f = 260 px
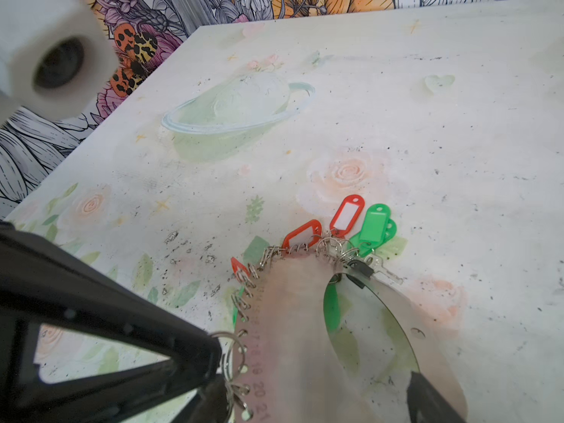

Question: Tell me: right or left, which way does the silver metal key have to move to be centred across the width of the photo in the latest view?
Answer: left

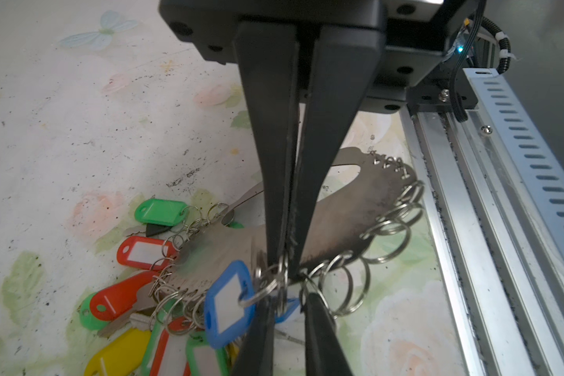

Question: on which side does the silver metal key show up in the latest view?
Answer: left

